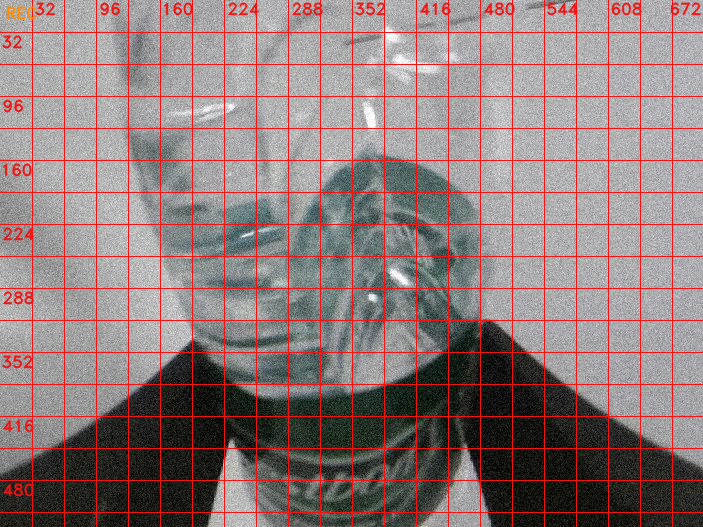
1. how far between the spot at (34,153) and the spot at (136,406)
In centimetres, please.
My estimate is 14.3 cm.
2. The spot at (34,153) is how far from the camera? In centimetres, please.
Looks like 19.0 cm.
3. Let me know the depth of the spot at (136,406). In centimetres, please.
About 8.4 cm.
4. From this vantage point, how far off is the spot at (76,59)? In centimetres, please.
The spot at (76,59) sits about 22.1 cm away.
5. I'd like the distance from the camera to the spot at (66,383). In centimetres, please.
18.8 cm or so.
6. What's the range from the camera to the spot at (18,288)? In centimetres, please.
I'd say 17.4 cm.
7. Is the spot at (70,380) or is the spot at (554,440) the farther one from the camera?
The spot at (70,380) is further away.
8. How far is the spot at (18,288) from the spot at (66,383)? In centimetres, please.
Around 3.8 cm, point to point.
